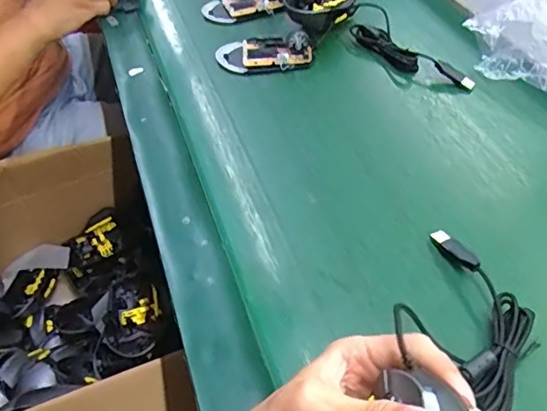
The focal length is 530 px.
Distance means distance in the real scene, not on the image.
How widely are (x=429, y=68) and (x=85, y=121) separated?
54.4cm

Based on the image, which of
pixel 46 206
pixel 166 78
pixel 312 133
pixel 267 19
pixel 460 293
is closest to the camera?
pixel 460 293

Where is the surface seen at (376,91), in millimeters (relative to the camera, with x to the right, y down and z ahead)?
(110, -121, 564)

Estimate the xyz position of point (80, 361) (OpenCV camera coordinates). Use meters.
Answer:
(-0.227, 0.184, 0.625)

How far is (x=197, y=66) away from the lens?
2.033ft

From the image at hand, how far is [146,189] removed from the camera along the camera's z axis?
479 mm

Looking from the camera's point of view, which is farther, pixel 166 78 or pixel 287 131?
pixel 166 78

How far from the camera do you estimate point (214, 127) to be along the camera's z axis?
1.769ft

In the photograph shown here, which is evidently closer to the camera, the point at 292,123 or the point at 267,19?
the point at 292,123

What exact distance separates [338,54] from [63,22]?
338 mm

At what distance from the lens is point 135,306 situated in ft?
2.004

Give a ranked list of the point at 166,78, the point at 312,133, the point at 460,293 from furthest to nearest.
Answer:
the point at 166,78 > the point at 312,133 > the point at 460,293

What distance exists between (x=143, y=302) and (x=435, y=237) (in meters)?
0.339

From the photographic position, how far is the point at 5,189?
0.727m

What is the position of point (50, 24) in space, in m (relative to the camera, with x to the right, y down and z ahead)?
(-0.268, -0.217, 0.636)

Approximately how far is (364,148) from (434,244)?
4.82 inches

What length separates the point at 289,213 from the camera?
464 millimetres

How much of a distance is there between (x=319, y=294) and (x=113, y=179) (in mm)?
471

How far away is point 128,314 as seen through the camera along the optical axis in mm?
601

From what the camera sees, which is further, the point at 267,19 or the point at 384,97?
the point at 267,19

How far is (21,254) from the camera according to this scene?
2.607 ft

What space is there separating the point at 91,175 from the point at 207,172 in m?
0.326

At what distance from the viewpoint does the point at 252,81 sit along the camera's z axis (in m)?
0.595
